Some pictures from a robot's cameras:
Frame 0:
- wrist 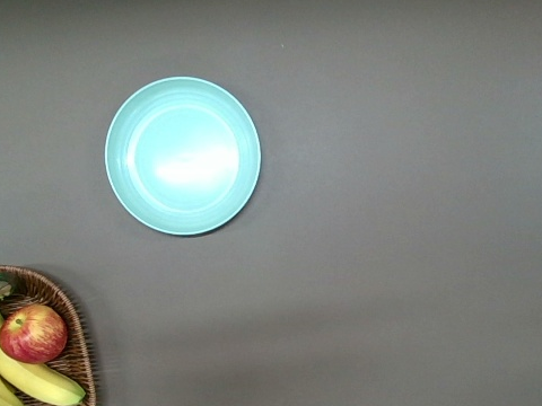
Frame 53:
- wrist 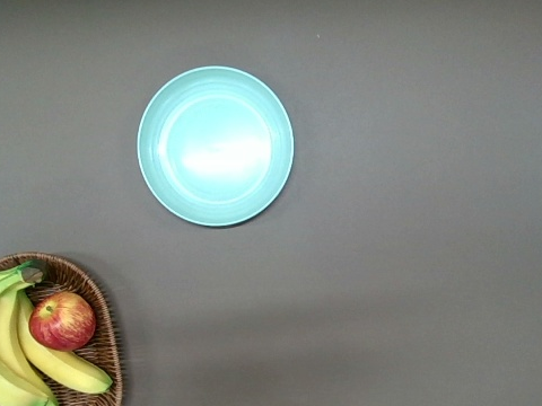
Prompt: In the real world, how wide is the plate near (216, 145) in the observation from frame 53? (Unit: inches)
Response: About 7.9 in.

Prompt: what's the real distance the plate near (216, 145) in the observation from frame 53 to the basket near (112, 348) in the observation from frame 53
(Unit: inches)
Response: About 11.9 in.

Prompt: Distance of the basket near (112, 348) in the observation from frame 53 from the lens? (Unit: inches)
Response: About 22.9 in.

